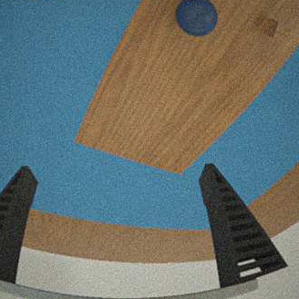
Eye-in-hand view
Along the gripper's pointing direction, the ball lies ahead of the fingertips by 17.9 centimetres.
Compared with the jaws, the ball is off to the right.
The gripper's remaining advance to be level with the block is 20.7 centimetres.
